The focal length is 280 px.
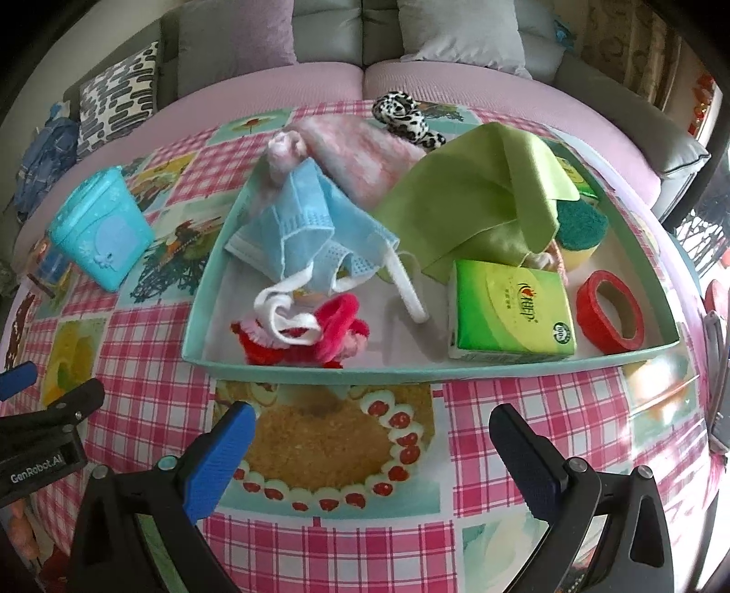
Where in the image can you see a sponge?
(580,233)

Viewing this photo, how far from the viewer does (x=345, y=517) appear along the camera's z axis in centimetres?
10.1

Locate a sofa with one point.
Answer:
(365,50)

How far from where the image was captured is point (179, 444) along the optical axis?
0.381 feet

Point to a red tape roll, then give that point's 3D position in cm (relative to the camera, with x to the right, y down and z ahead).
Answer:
(609,310), at (16.1, -0.8, 13.8)

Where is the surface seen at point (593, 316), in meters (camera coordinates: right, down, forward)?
(0.128, -0.003, 0.123)

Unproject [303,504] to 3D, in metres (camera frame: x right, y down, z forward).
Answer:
(-0.030, 0.082, 0.104)

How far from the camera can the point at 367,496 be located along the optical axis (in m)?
0.106

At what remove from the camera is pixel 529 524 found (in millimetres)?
92

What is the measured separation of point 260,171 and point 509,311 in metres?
0.197

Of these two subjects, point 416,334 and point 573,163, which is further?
point 573,163

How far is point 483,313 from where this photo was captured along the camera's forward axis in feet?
0.384

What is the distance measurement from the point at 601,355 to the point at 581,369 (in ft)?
0.093

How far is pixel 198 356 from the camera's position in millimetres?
118

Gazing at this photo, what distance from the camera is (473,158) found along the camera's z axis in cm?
12.1

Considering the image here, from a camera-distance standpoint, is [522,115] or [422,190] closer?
[422,190]

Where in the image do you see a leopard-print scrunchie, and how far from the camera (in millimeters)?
(402, 114), 148 millimeters

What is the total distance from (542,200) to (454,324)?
6.8 centimetres

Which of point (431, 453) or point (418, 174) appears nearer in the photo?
point (431, 453)

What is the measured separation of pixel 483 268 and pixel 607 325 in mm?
85

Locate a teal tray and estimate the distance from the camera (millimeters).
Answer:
(320, 371), 105 millimeters

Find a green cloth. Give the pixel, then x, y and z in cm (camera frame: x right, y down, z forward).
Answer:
(475, 201), at (5.5, -6.3, 13.0)

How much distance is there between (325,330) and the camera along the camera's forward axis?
102 mm
